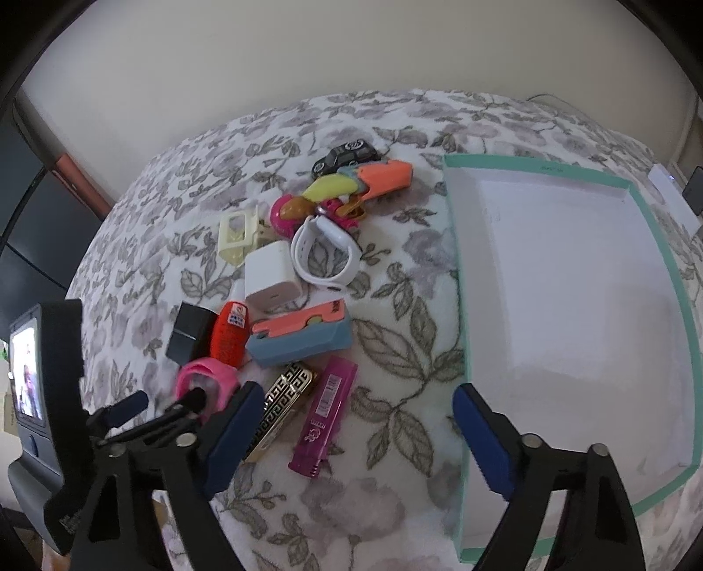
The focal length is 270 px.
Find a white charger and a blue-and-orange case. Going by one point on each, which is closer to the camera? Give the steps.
White charger: at (270, 276), depth ≈ 18.9 cm
Blue-and-orange case: at (303, 338), depth ≈ 15.8 cm
Depths: 15.8 < 18.9
Closer: blue-and-orange case
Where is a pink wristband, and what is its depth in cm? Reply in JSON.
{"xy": [206, 374], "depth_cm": 15.9}
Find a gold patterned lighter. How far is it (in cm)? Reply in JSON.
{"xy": [286, 403], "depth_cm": 15.9}
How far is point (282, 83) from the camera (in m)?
0.385
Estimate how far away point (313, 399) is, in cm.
17.1
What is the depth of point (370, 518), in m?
0.130
